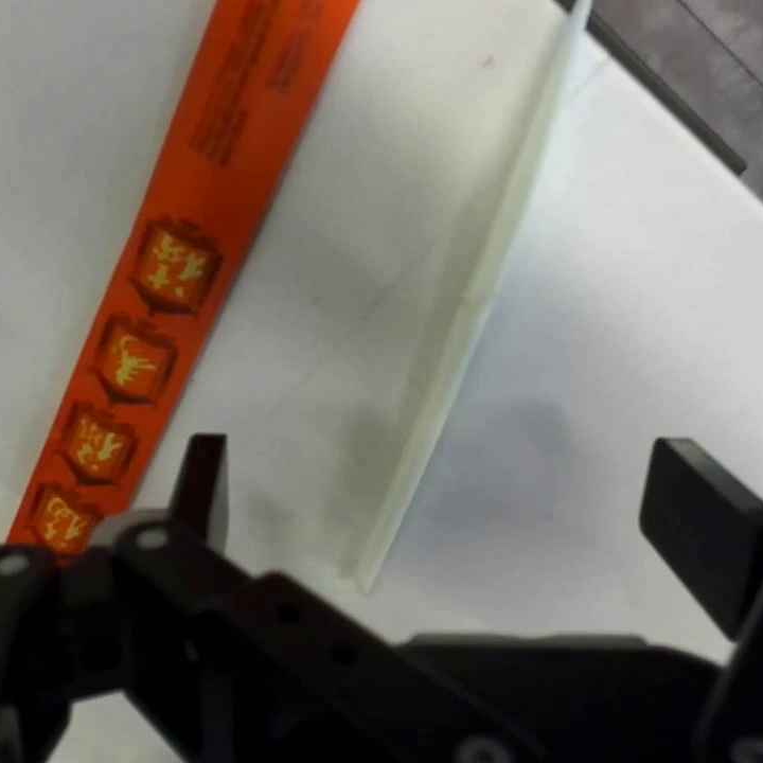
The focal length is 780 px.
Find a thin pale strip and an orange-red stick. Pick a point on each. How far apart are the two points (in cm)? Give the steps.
Thin pale strip: pixel (472, 319), depth ≈ 18.5 cm
Orange-red stick: pixel (185, 266), depth ≈ 18.6 cm
Difference across the image ≈ 6.9 cm
Depth difference = 18.6 − 18.5 = 0.1 cm
Distance = √(difference across the image² + depth difference²) = √(6.9² + 0.1²) = 6.9 cm
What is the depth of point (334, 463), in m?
0.204
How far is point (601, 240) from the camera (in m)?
0.175
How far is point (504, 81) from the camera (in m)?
0.168
